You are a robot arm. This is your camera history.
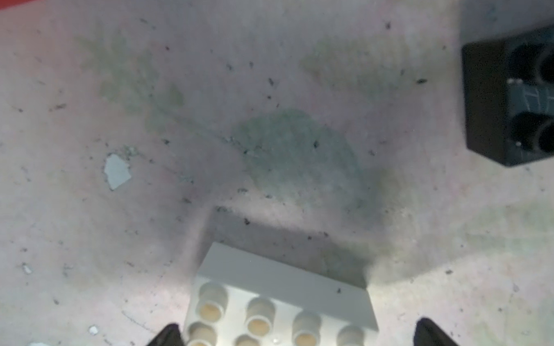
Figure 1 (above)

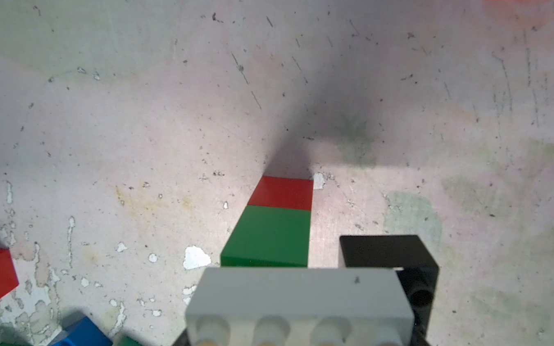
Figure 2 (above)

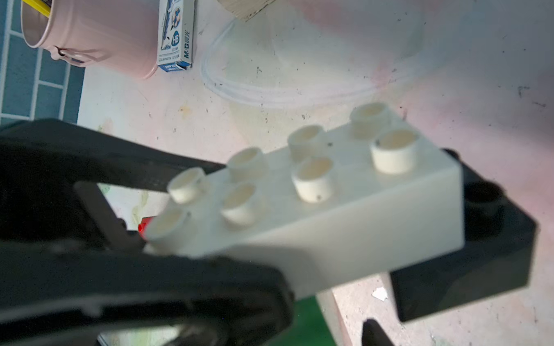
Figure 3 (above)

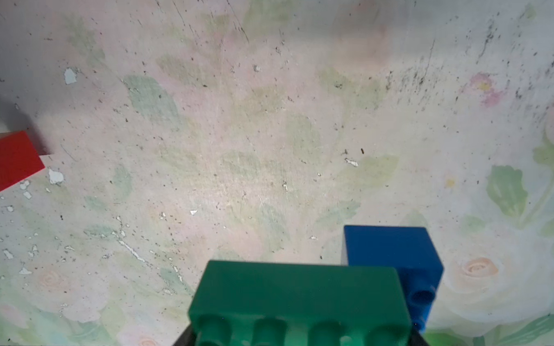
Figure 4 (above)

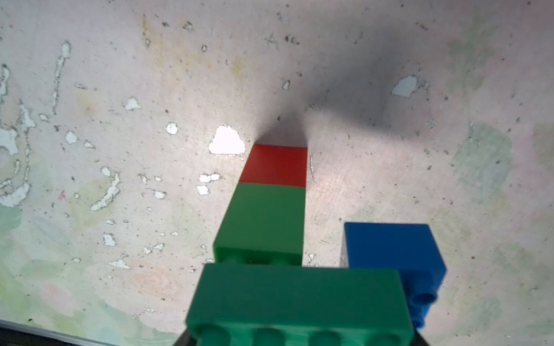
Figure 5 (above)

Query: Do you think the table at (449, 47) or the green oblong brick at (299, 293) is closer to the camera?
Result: the green oblong brick
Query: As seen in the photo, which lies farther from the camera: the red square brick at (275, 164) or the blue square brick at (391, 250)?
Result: the red square brick
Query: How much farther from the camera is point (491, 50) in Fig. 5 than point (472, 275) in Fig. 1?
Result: 2.1 centimetres
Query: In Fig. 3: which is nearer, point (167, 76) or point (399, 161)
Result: point (399, 161)
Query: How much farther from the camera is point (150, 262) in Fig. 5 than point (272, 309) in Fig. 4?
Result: 15.0 centimetres
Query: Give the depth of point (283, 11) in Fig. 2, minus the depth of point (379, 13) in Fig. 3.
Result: -7.5 centimetres
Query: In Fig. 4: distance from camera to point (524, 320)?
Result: about 26.9 centimetres
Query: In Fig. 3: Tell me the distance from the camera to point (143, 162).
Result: about 8.9 centimetres
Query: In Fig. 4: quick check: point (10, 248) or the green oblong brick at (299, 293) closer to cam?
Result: the green oblong brick at (299, 293)
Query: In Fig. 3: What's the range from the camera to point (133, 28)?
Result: about 34.3 centimetres
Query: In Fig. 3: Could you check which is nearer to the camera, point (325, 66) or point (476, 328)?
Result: point (476, 328)
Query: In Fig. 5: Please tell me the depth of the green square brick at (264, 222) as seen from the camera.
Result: about 10.7 centimetres
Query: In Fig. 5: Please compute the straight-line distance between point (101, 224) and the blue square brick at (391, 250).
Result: about 20.2 centimetres
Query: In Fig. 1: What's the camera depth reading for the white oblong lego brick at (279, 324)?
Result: about 9.2 centimetres
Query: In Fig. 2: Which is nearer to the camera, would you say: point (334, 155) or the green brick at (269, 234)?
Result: the green brick at (269, 234)
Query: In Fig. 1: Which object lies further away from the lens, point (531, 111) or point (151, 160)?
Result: point (151, 160)
